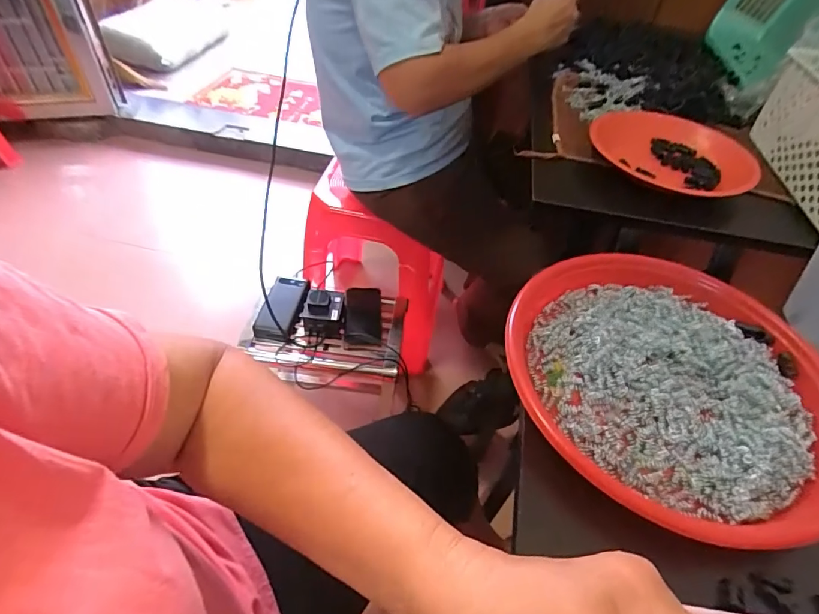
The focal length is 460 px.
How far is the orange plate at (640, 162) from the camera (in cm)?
58.1
